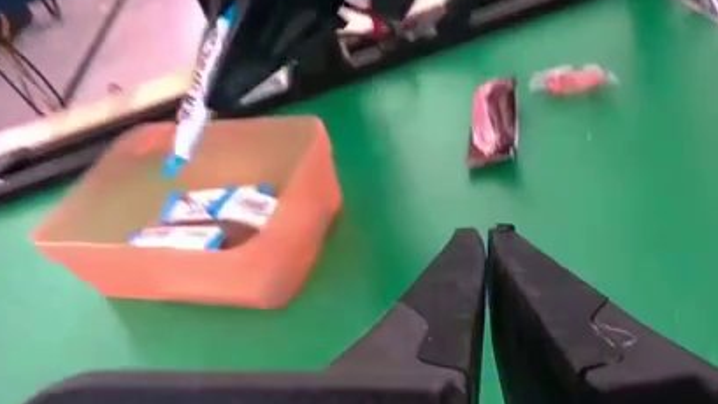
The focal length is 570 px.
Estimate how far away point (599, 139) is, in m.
0.42
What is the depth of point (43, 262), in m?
0.46
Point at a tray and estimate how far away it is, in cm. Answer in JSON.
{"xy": [288, 227], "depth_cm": 35.2}
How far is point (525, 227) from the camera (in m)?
0.37
